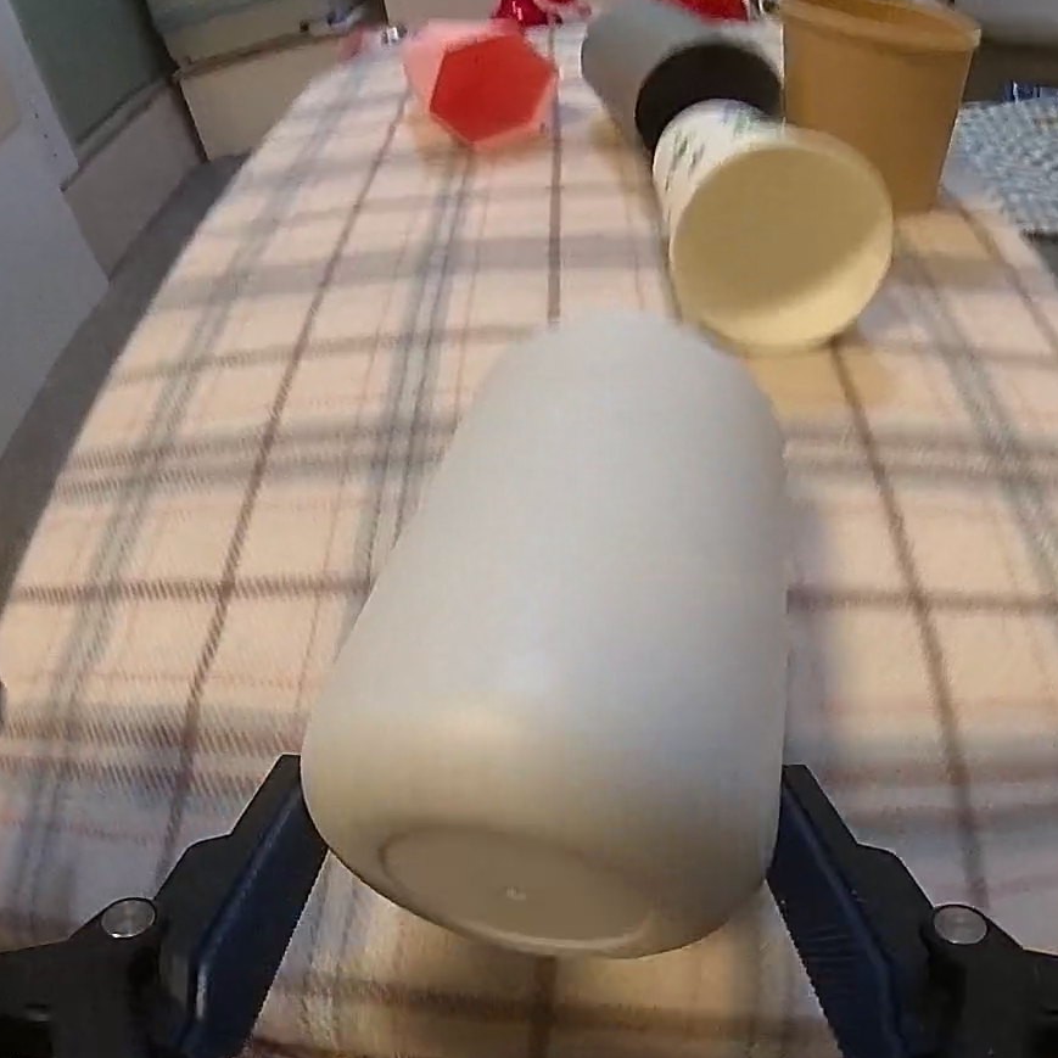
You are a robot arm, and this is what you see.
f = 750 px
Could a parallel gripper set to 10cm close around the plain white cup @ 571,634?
yes
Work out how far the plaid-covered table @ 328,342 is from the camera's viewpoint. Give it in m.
Looks like 0.257m.
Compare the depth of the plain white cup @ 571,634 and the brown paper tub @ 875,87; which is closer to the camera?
That would be the plain white cup.
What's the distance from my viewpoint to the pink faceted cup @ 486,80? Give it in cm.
About 30.9cm from the camera.
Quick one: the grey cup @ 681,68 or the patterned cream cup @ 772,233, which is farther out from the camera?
The grey cup is further away.
